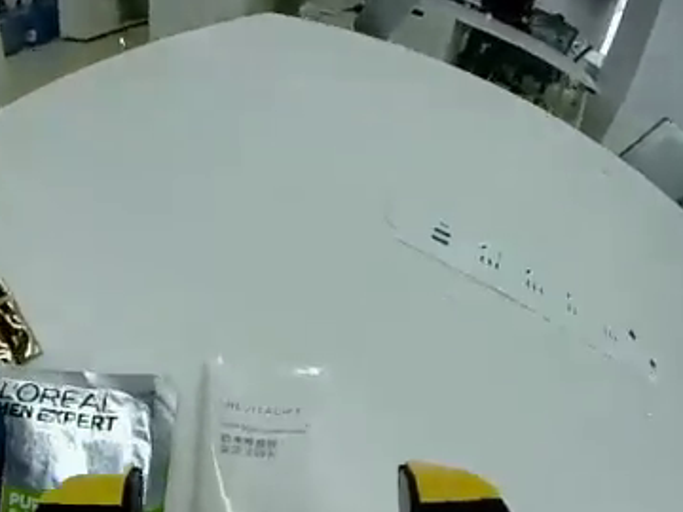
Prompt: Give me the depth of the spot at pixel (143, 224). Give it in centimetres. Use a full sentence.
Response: Along the camera's viewing axis, the spot at pixel (143, 224) is 24.0 centimetres out.

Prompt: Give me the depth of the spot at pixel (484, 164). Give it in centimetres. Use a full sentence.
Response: Along the camera's viewing axis, the spot at pixel (484, 164) is 41.8 centimetres out.

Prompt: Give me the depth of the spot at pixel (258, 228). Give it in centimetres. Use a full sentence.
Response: Along the camera's viewing axis, the spot at pixel (258, 228) is 26.1 centimetres out.

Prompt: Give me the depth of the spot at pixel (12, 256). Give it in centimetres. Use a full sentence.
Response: Along the camera's viewing axis, the spot at pixel (12, 256) is 19.4 centimetres out.

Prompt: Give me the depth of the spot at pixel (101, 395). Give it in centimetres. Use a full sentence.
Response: Along the camera's viewing axis, the spot at pixel (101, 395) is 15.4 centimetres out.

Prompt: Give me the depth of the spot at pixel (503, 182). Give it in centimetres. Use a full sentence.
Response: Along the camera's viewing axis, the spot at pixel (503, 182) is 39.8 centimetres out.

